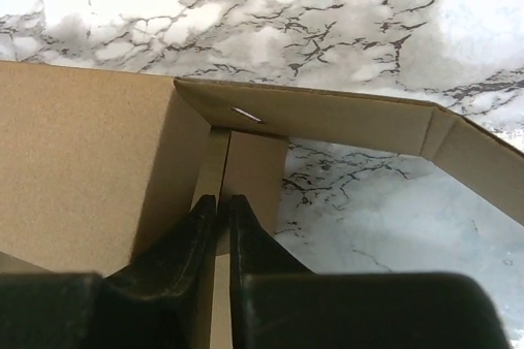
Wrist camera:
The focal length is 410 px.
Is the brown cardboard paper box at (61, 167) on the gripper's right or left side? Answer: left
